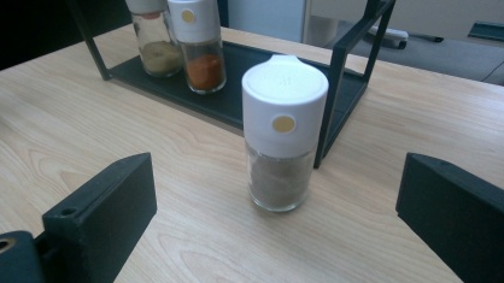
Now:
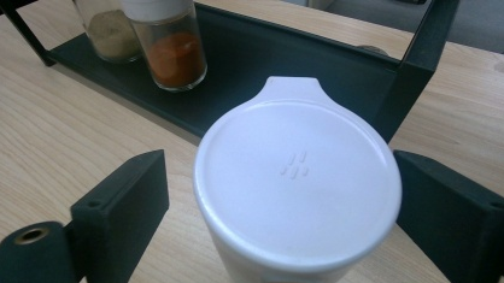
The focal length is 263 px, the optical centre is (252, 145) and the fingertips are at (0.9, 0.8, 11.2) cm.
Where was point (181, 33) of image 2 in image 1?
[211, 54]
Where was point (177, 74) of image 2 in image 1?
[206, 80]
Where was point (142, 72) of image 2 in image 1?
[178, 82]
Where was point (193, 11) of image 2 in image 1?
[221, 41]
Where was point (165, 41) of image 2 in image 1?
[200, 58]
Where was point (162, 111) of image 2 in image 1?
[194, 104]
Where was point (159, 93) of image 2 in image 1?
[190, 95]
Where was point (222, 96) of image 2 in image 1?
[236, 97]
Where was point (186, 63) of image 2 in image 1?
[213, 72]
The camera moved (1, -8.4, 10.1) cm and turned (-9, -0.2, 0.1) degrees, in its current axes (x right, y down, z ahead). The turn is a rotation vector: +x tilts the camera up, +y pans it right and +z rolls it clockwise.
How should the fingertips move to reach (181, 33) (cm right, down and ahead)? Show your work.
In image 1: (211, 54)
Lens distortion: small
Without the rotation = (211, 54) rotated by (9, 0.2, -0.1) degrees = (209, 5)
Disparity in x = 209 - 181 = 28 px
Pixels from centre = 209 - 252 = -43 px
Depth = (focal length * move right - pixels from centre * move ahead) / disparity = (263 * 1 - (-43) * 10.1) / 28 = (263 - (-434.3)) / 28 = 697.3 / 28 = 24.9 cm
Right of the camera = (x - centre x) * depth / focal length = (181 - 252) * 24.9 / 263 = -6.7 cm
Down from the camera = (y - centre y) * depth / focal length = (33 - 145) * 24.9 / 263 = -10.6 cm
Offset = (right, down, depth) - fingertips = (-6.7, -10.6, 24.9) - (0.9, 0.8, 11.2) = (-7.6, -11.4, 13.7) cm
Between the fingers? no
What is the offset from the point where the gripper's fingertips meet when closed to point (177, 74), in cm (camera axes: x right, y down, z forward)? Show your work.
In image 1: (206, 80)
Lens distortion: small
Without the rotation = (206, 80) rotated by (9, 0.2, -0.1) degrees = (204, 34)
Disparity in y = 34 - 74 = -40 px
Pixels from centre = 34 - 145 = -111 px
Depth = (focal length * move down - pixels from centre * move ahead) / disparity = (263 * (-8.4) - (-111) * 10.1) / (-40) = (-2209.2 - (-1121.1)) / (-40) = -1088.1 / (-40) = 27.2 cm
Right of the camera = (x - centre x) * depth / focal length = (177 - 252) * 27.2 / 263 = -7.8 cm
Down from the camera = (y - centre y) * depth / focal length = (74 - 145) * 27.2 / 263 = -7.3 cm
Offset = (right, down, depth) - fingertips = (-7.8, -7.3, 27.2) - (0.9, 0.8, 11.2) = (-8.7, -8.1, 16.0) cm
Between the fingers? no
